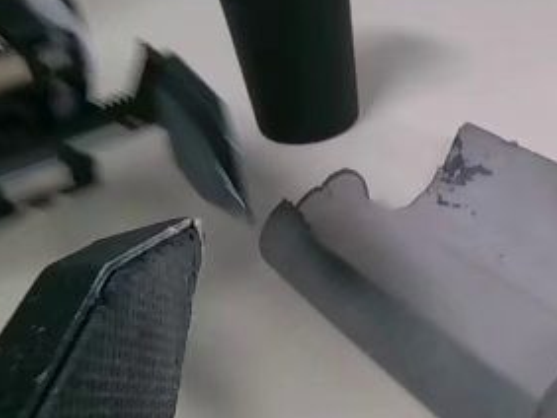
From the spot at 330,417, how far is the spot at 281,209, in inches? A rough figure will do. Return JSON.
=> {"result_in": 4}
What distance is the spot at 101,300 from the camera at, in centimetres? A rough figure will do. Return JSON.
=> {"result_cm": 7}
